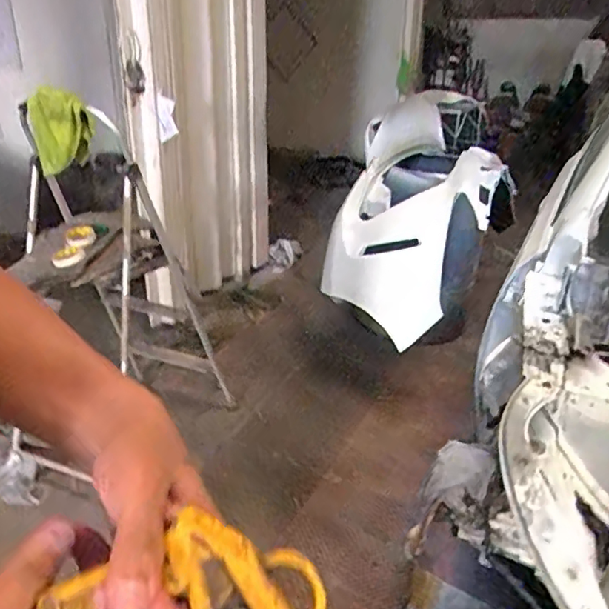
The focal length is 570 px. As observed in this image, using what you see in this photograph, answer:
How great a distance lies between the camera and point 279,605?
0.238 meters

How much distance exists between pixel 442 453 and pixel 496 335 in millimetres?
351

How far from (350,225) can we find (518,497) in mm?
1504

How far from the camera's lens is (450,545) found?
1.052 metres

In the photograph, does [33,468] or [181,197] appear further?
[181,197]

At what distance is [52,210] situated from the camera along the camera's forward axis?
5.712ft

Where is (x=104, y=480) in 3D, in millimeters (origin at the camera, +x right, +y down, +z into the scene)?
(-102, 90, 290)

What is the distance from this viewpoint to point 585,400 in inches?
35.54

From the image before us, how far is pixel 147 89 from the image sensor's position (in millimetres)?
2261

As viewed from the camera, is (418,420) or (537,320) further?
(418,420)

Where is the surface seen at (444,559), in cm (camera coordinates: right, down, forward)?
(25.8, 46.8, 104.5)

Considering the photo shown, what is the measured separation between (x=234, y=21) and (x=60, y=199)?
139.7 cm

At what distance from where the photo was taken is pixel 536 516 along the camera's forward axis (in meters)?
0.729

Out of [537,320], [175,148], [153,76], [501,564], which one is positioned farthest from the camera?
[175,148]

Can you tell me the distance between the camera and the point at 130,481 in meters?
0.281

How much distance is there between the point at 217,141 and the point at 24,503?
71.59 inches

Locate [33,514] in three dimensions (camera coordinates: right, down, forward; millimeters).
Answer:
(-838, 650, 1762)

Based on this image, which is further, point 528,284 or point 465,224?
point 465,224

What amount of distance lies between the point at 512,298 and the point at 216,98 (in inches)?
74.40

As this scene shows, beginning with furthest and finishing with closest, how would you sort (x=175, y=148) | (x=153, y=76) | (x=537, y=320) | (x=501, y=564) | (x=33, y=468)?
(x=175, y=148) > (x=153, y=76) > (x=33, y=468) > (x=537, y=320) > (x=501, y=564)

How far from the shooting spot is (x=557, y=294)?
112.1 centimetres

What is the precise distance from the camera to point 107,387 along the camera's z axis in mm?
365

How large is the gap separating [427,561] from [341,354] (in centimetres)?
172.0
